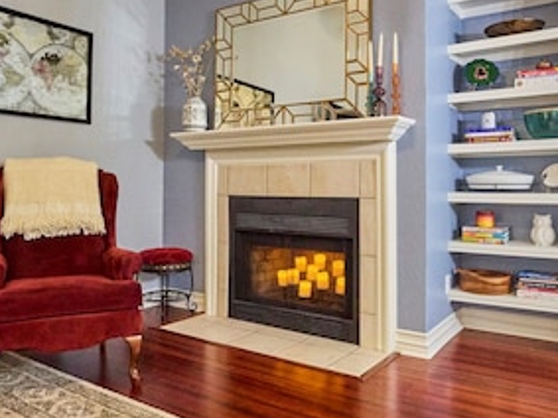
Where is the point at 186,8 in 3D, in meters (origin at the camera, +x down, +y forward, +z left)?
(-1.56, 3.70, 0.72)

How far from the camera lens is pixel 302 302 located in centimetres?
315

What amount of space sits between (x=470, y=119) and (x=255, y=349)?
6.88 ft

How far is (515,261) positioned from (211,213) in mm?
2080

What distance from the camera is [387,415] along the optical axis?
2054 mm

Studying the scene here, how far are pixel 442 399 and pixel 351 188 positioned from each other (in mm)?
1208

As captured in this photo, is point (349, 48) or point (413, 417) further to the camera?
point (349, 48)

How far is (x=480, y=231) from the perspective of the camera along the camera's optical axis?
3136mm

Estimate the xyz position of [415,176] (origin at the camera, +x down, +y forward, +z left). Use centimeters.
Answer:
(-20, 278, -77)

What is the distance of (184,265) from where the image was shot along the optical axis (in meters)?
3.29

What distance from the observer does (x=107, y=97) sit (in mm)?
3425

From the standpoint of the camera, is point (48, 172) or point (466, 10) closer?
point (48, 172)

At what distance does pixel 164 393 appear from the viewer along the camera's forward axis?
224cm

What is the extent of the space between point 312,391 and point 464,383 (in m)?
0.74

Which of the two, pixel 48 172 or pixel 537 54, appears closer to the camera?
pixel 48 172

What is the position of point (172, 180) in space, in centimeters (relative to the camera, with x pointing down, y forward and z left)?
(-24, 382, 84)

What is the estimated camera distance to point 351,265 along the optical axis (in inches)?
115

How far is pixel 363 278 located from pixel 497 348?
2.89 ft

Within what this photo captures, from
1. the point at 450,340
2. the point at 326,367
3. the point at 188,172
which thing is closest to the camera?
the point at 326,367

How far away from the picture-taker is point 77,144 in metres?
3.26

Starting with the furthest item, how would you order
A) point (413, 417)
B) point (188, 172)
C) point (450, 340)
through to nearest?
point (188, 172) → point (450, 340) → point (413, 417)

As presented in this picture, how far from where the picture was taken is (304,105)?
3129 mm

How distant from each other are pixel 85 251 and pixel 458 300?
2.25 meters
